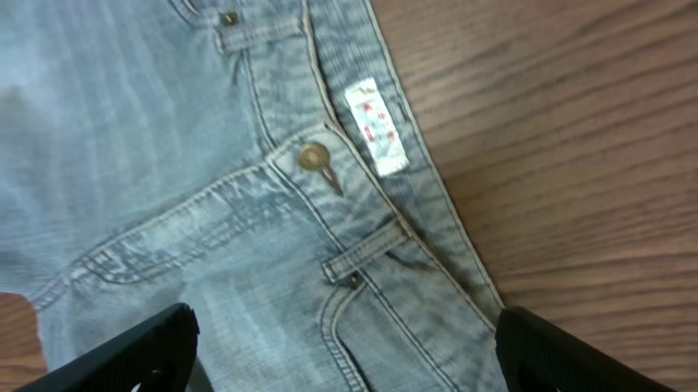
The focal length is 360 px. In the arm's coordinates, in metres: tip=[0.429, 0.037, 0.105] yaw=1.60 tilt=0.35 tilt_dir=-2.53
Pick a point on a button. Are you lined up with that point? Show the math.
Button: pixel (313, 156)
Where the gripper would land: (385, 230)
Offset right in the image: about -0.043 m
Offset up in the image: about 0.041 m
Image right, in the arm's axes = (cos(yaw), sin(yaw)) = (cos(1.60), sin(1.60)) = (-0.029, 1.000)
Image up, in the arm's axes = (-sin(yaw), cos(yaw)) = (-1.000, -0.029)
Move = offset right * image right + offset up * image up = -0.043 * (-0.029, 1.000) + 0.041 * (-1.000, -0.029) = (-0.040, -0.044) m
Target = tip + move = (0.429, 0.037) + (-0.040, -0.044) = (0.389, -0.007) m
Distance to move = sqrt((-0.040)^2 + (-0.044)^2) = 0.059 m
Lined up (within 0.02 m)? 0.059 >= 0.02, so no
